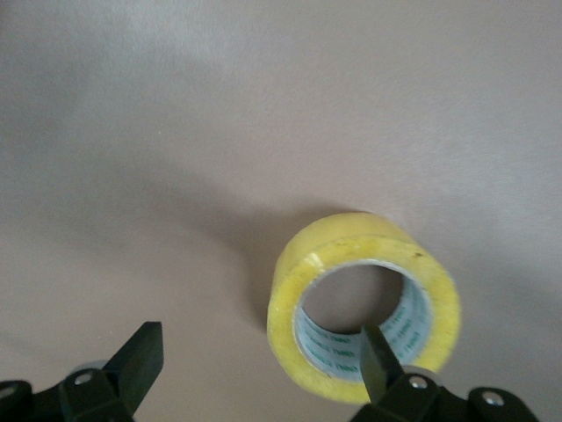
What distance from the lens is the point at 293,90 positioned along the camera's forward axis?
206 mm

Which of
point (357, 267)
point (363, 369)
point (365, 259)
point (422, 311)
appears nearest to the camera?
point (363, 369)

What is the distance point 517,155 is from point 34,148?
309 mm

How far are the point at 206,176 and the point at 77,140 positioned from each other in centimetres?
8.7

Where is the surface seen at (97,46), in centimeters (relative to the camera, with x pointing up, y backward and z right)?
(10.2, -20.4, -11.3)

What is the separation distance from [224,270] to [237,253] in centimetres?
1.6

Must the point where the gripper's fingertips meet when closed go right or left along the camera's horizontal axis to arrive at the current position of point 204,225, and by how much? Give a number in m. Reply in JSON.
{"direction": "left", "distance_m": 0.043}

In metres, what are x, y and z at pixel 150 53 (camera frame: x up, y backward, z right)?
(0.098, -0.204, -0.080)

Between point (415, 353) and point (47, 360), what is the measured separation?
0.879 ft

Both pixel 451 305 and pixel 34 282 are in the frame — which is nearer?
pixel 451 305

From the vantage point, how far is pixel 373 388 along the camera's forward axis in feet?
0.42

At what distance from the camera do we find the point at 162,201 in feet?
0.74

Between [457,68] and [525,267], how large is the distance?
5.48 inches

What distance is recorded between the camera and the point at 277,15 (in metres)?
0.20

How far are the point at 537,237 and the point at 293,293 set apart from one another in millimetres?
168

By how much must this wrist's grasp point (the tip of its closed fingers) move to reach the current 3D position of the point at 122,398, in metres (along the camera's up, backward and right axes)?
(0.000, 0.050, -0.044)

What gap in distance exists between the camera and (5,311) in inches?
9.86

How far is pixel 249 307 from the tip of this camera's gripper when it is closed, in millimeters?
79

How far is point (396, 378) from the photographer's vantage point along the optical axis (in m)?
0.11

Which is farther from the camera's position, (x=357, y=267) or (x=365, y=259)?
(x=357, y=267)

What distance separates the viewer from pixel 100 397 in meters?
0.09

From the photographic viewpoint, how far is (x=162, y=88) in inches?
8.22

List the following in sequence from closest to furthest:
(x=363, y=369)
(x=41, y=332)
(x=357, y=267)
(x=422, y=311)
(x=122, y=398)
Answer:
1. (x=122, y=398)
2. (x=363, y=369)
3. (x=422, y=311)
4. (x=357, y=267)
5. (x=41, y=332)

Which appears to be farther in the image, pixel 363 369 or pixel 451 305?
pixel 451 305

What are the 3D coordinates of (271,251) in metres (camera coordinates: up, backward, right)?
(-0.024, -0.231, -0.008)

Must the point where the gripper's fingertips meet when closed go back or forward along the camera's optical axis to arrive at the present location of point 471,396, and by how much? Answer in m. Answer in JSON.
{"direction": "back", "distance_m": 0.066}

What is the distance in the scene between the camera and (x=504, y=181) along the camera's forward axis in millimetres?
214
